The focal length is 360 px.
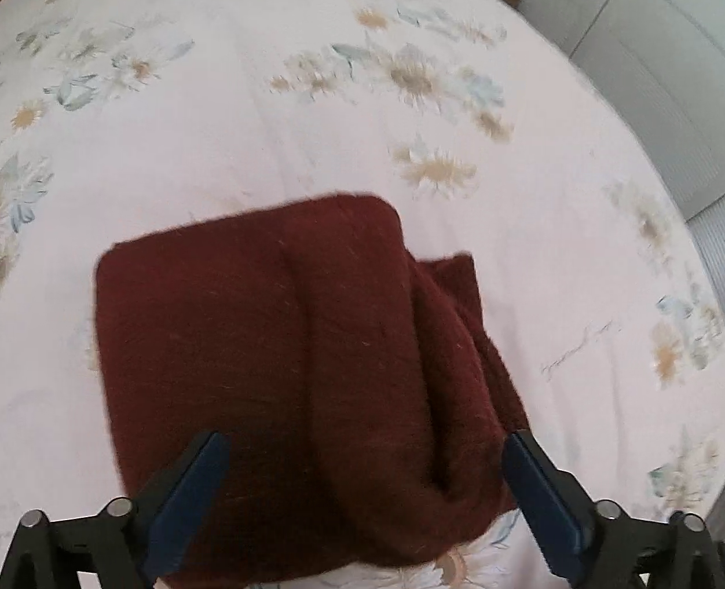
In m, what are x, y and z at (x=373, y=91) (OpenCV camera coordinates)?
(0.012, -0.227, 0.355)

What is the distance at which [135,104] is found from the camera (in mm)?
314

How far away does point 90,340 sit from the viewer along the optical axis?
0.220m

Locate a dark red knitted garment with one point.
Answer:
[296, 382]

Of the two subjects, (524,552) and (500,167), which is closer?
(524,552)

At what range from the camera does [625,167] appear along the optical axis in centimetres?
40.7

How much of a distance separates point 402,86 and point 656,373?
16.92 inches

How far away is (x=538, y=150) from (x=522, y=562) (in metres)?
0.422

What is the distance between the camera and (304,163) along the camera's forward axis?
0.992 feet

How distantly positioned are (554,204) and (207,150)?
1.145 ft

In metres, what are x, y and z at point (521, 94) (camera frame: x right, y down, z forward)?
(0.218, -0.285, 0.411)

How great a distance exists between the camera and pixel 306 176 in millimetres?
297

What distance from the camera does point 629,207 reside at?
36.9 cm

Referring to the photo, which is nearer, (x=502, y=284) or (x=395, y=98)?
(x=502, y=284)

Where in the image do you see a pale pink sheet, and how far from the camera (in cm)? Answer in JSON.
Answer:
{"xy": [220, 133], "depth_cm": 30.6}

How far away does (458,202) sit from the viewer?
30.9 centimetres

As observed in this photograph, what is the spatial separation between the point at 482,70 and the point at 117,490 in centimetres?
62.0

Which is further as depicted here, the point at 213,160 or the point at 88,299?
the point at 213,160

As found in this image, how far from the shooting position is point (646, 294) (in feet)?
1.055
